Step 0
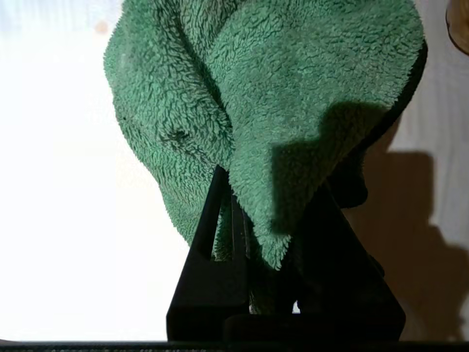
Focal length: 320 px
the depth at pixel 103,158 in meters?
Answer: The estimated depth of pixel 103,158 from the camera is 0.279 m.
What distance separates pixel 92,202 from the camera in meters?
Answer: From where the picture was taken, pixel 92,202 is about 0.282 m away.
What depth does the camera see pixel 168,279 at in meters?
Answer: The distance between the lens and pixel 168,279 is 0.270 m.
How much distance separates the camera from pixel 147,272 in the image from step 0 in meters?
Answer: Pixel 147,272 in the image from step 0 lies at roughly 0.274 m from the camera.
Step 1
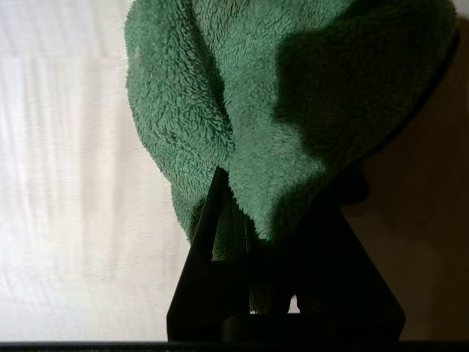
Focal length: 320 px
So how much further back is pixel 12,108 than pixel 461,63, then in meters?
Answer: Along the viewing axis, pixel 12,108 lies beyond pixel 461,63 by 0.052 m.
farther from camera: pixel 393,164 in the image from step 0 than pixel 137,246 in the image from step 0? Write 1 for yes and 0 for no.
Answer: 0
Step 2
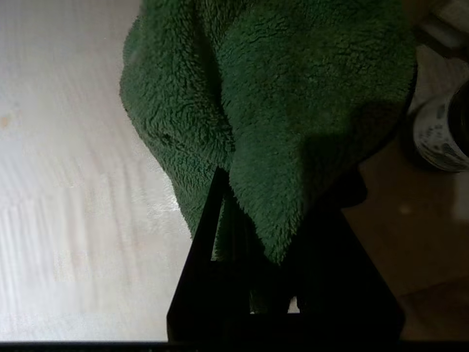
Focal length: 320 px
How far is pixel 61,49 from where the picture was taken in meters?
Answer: The estimated depth of pixel 61,49 from the camera is 0.345 m.
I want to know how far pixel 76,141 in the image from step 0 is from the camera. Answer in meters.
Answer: Measured from the camera, pixel 76,141 in the image from step 0 is 0.283 m away.
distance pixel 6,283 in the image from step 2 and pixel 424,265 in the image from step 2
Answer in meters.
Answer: Between pixel 6,283 in the image from step 2 and pixel 424,265 in the image from step 2, the distance is 0.430 m.
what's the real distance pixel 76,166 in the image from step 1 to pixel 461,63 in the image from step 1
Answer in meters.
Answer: The Euclidean distance from pixel 76,166 in the image from step 1 to pixel 461,63 in the image from step 1 measures 0.205 m.
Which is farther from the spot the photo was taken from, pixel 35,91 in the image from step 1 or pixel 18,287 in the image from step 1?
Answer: As for pixel 35,91 in the image from step 1 and pixel 18,287 in the image from step 1, the farther away is pixel 18,287 in the image from step 1.
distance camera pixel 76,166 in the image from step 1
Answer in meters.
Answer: The distance between the camera and pixel 76,166 in the image from step 1 comes out to 0.189 m.
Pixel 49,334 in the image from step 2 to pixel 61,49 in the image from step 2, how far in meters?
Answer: The real-world distance between pixel 49,334 in the image from step 2 and pixel 61,49 in the image from step 2 is approximately 0.306 m.
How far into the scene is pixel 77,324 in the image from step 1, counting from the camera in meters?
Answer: Seen from the camera, pixel 77,324 in the image from step 1 lies at a depth of 0.229 m.
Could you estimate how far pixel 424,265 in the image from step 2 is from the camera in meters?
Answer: Pixel 424,265 in the image from step 2 sits 0.283 m from the camera.
